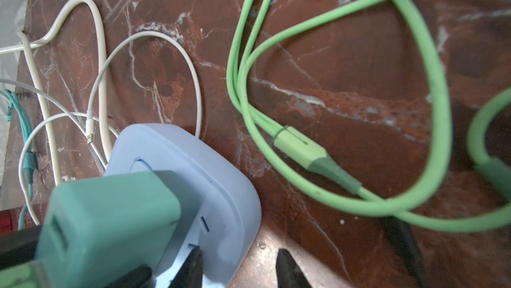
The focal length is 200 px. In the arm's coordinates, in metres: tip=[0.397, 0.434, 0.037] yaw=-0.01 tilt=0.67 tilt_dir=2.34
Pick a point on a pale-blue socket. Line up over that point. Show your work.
Pale-blue socket: at (231, 192)
Spot straight below the gripper: (235, 257)
Error right in the image: about -0.001 m
Error up in the image: about 0.029 m
Image right, in the arm's axes = (cos(yaw), sin(yaw)) = (cos(-0.01), sin(-0.01)) = (1.000, -0.010)
Image up, in the arm's axes = (-sin(yaw), cos(yaw)) = (0.010, 1.000)
Move = error right * image right + error up * image up = -0.001 * (1.000, -0.010) + 0.029 * (0.010, 1.000) = (-0.001, 0.029) m
New position = tip + move = (0.397, 0.434) + (-0.001, 0.029) = (0.396, 0.463) m
Distance to move = sqrt((-0.001)^2 + 0.029^2) = 0.029 m
Lined up before the move (within 0.02 m)? 0.029 >= 0.02, so no
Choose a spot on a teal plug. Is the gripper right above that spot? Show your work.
Teal plug: at (109, 220)
Spot straight below the gripper: (235, 257)
Error right in the image: about -0.013 m
Error up in the image: about 0.031 m
Image right, in the arm's axes = (cos(yaw), sin(yaw)) = (cos(-0.01), sin(-0.01)) = (1.000, -0.010)
Image up, in the arm's axes = (-sin(yaw), cos(yaw)) = (0.010, 1.000)
Move = error right * image right + error up * image up = -0.013 * (1.000, -0.010) + 0.031 * (0.010, 1.000) = (-0.013, 0.031) m
New position = tip + move = (0.397, 0.434) + (-0.013, 0.031) = (0.384, 0.465) m
Distance to move = sqrt((-0.013)^2 + 0.031^2) = 0.034 m
Lined up (within 0.02 m)? 0.034 >= 0.02, so no
